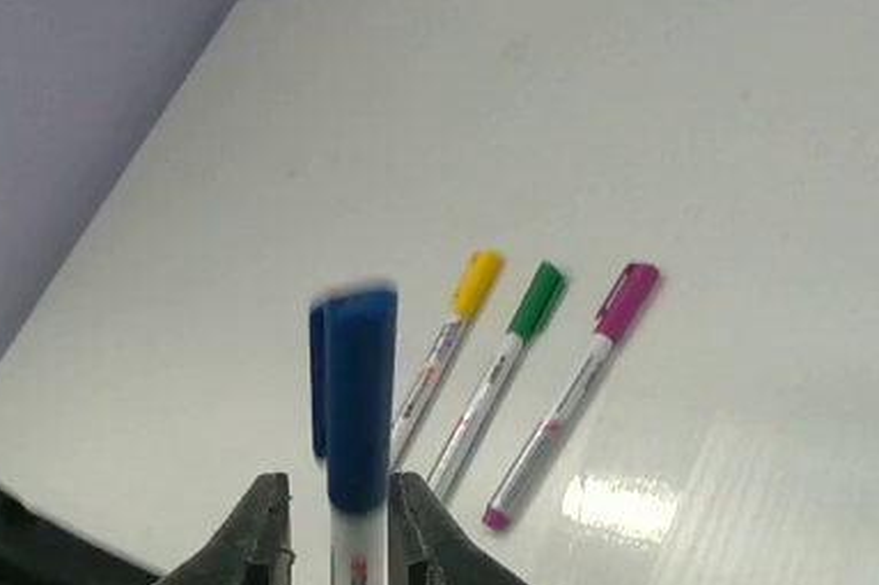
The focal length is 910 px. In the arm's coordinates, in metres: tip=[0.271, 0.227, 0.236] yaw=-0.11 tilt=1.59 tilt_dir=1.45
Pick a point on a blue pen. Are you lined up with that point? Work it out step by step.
Blue pen: pixel (354, 547)
Where the gripper would land if it went straight down: (347, 498)
Offset right in the picture ≈ -0.007 m
Offset up in the picture ≈ -0.002 m
Picture right, in the arm's axes = (cos(yaw), sin(yaw)) = (cos(-0.11), sin(-0.11)) = (0.994, -0.110)
Picture up, in the arm's axes = (-sin(yaw), cos(yaw)) = (0.110, 0.994)
Move = offset right × picture right + offset up × picture up = -0.007 × (0.994, -0.110) + (-0.002) × (0.110, 0.994) = (-0.007, -0.001) m
New position = tip + move = (0.271, 0.227) + (-0.007, -0.001) = (0.264, 0.226) m
Length of the move = √((-0.007)² + (-0.001)²) = 0.007 m
Lined up (within 0.02 m)? 0.007 < 0.02, so yes
